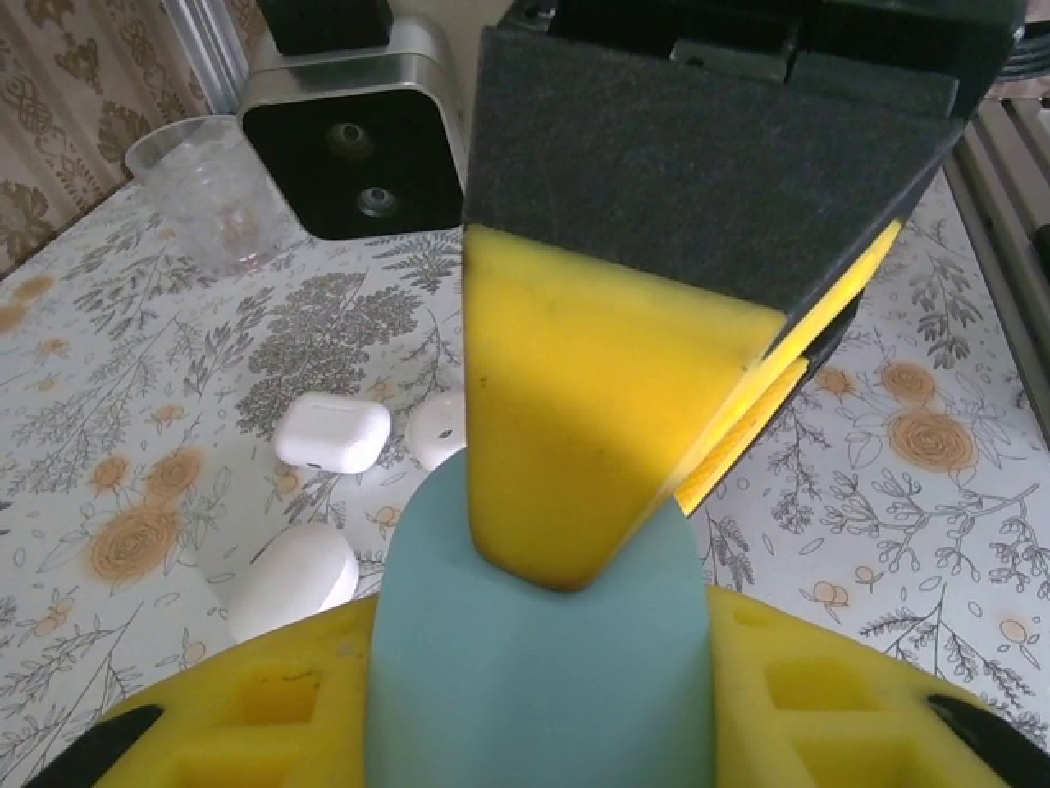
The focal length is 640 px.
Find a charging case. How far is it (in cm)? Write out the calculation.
Position in the image: (332, 432)
Edge pixels: (278, 424), (384, 441)
Size in the image = sqrt((384 - 278)**2 + (441 - 424)**2) = 107 px
Physical size ~ 5.7 cm
Depth = focal length * physical size / size in the image = 640 * 5.7 / 107 = 34.1 cm
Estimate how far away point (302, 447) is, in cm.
32.7
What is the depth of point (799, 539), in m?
0.286
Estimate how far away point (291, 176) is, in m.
0.140
